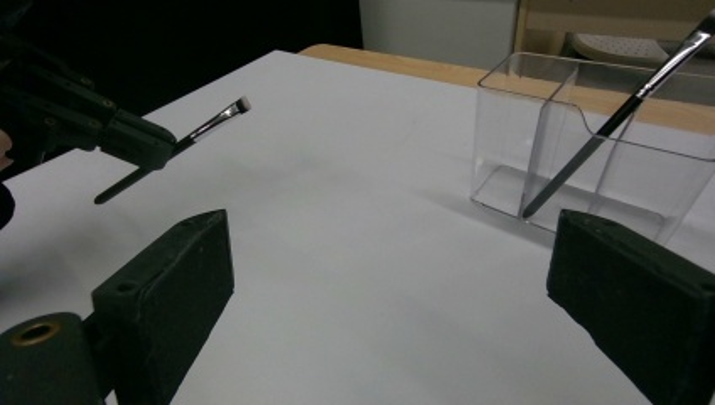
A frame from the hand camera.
lens-to-point at x=43, y=184 distance: 42.0 centimeters
the point at x=316, y=115 camera range: 44.8 centimeters
distant one of the point at x=245, y=255, the point at x=650, y=43: The point at x=650, y=43
direct distance the point at x=650, y=43–the point at x=597, y=51: 20.4 centimeters
